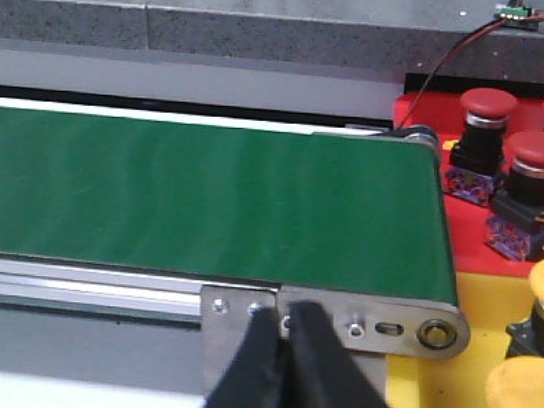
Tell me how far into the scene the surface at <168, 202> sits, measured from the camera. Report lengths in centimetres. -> Roughly 34.6 centimetres.
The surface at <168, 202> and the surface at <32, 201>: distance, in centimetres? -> About 6.7 centimetres, straight-line.
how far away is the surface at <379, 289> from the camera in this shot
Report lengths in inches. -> Roughly 11.4 inches from the viewpoint.
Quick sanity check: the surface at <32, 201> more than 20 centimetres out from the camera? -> yes
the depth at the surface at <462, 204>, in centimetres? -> I'd estimate 48.1 centimetres.
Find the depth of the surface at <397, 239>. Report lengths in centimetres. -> It's 32.4 centimetres away.
